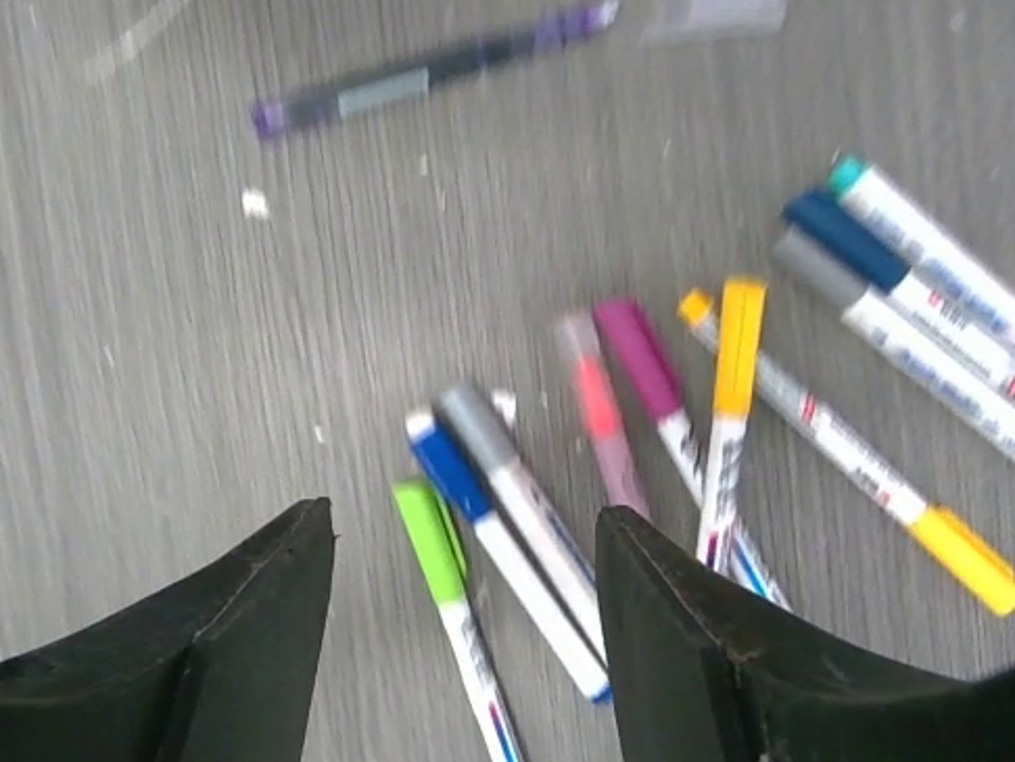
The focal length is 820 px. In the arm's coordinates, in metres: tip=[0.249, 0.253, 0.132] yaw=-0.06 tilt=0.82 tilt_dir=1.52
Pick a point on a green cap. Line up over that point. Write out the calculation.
Green cap: pixel (427, 516)
Spot straight below the gripper: (473, 460)
Error right in the image ≈ -0.015 m
Error up in the image ≈ -0.019 m
Image right, in the arm's axes = (cos(yaw), sin(yaw)) = (cos(-0.06), sin(-0.06)) = (0.998, -0.060)
Image up, in the arm's axes = (-sin(yaw), cos(yaw)) = (0.060, 0.998)
Move = error right * image right + error up * image up = -0.015 * (0.998, -0.060) + (-0.019) * (0.060, 0.998) = (-0.016, -0.018) m
Target = tip + move = (0.249, 0.253) + (-0.016, -0.018) = (0.233, 0.235) m
Length of the move = sqrt((-0.016)^2 + (-0.018)^2) = 0.024 m
Already lined up (within 0.02 m)? 0.024 >= 0.02, so no
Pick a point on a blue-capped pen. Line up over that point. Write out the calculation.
Blue-capped pen: pixel (435, 449)
Spot straight below the gripper: (473, 460)
Error right in the image ≈ -0.012 m
Error up in the image ≈ 0.003 m
Image right, in the arm's axes = (cos(yaw), sin(yaw)) = (cos(-0.06), sin(-0.06)) = (0.998, -0.060)
Image up, in the arm's axes = (-sin(yaw), cos(yaw)) = (0.060, 0.998)
Move = error right * image right + error up * image up = -0.012 * (0.998, -0.060) + 0.003 * (0.060, 0.998) = (-0.012, 0.004) m
Target = tip + move = (0.249, 0.253) + (-0.012, 0.004) = (0.237, 0.257) m
Length of the move = sqrt((-0.012)^2 + 0.004^2) = 0.013 m
Already lined up (within 0.02 m)? 0.013 < 0.02, so yes
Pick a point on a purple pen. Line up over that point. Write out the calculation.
Purple pen: pixel (397, 80)
Spot straight below the gripper: (473, 460)
Error right in the image ≈ -0.024 m
Error up in the image ≈ 0.122 m
Image right, in the arm's axes = (cos(yaw), sin(yaw)) = (cos(-0.06), sin(-0.06)) = (0.998, -0.060)
Image up, in the arm's axes = (-sin(yaw), cos(yaw)) = (0.060, 0.998)
Move = error right * image right + error up * image up = -0.024 * (0.998, -0.060) + 0.122 * (0.060, 0.998) = (-0.017, 0.123) m
Target = tip + move = (0.249, 0.253) + (-0.017, 0.123) = (0.232, 0.376) m
Length of the move = sqrt((-0.017)^2 + 0.123^2) = 0.124 m
Already lined up (within 0.02 m)? 0.124 >= 0.02, so no
